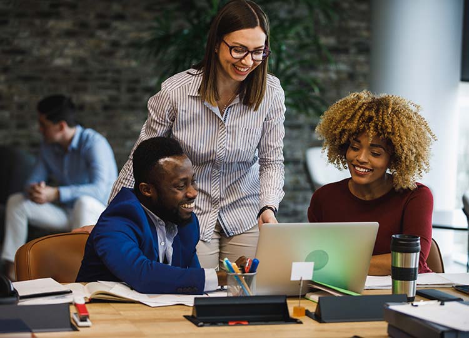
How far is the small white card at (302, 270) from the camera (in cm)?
331.0
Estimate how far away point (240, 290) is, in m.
3.254
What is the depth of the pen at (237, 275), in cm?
325.3
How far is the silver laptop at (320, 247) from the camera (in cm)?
333.0
